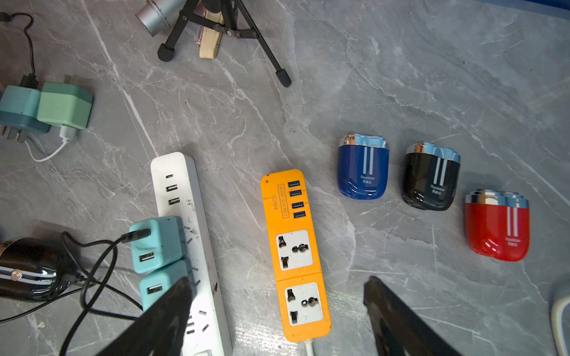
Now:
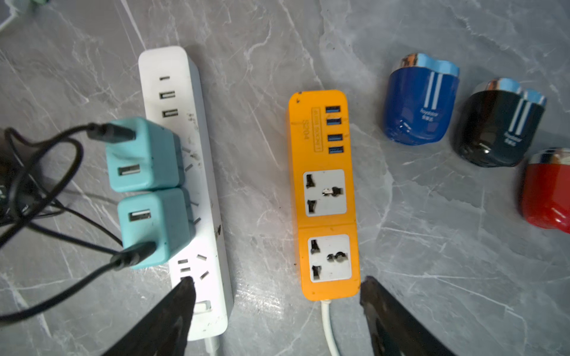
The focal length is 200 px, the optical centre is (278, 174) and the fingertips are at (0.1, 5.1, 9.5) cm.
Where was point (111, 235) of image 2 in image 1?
[131, 300]
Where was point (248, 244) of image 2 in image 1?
[241, 296]
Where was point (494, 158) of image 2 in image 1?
[429, 204]
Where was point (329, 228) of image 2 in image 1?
[300, 278]
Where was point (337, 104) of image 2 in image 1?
[296, 180]
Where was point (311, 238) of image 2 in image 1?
[287, 288]
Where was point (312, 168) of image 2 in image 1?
[282, 231]
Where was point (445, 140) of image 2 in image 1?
[392, 191]
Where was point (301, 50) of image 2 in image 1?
[269, 136]
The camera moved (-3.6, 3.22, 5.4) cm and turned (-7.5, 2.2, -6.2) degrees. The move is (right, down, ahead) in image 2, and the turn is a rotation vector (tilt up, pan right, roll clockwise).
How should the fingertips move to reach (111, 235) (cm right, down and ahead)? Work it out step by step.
In image 1: (131, 300)
Lens distortion: small, but non-square pixels can throw off triangulation
Estimated depth ≈ 16.8 cm
Right of the camera ≈ -14.1 cm
Down from the camera ≈ 4.8 cm
From the fingertips = (right, down, depth) - fingertips = (-14.1, 4.8, 16.8) - (0.1, 5.1, 9.5) = (-14.2, -0.3, 7.3) cm
Would closing now pinch that exact spot? no
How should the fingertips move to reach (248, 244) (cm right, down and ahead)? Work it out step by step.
In image 1: (241, 296)
Lens distortion: small
With the camera's turn undone = (241, 296) rotated by (7.5, -2.2, 6.2) degrees = (225, 259)
Parallax in x = 225 - 248 = -23 px
Pixels from centre = 225 - 278 = -53 px
Depth = (focal length × move right - pixels from centre × move ahead) / parallax = (200 × (-3.6) - (-53) × 5.4) / (-23) = (-720 - (-286.2)) / (-23) = -433.8 / (-23) = 18.9 cm
Right of the camera ≈ -2.9 cm
Down from the camera ≈ 6.2 cm
From the fingertips = (right, down, depth) - fingertips = (-2.9, 6.2, 18.9) - (0.1, 5.1, 9.5) = (-3.0, 1.1, 9.4) cm
Would closing now pinch that exact spot? no
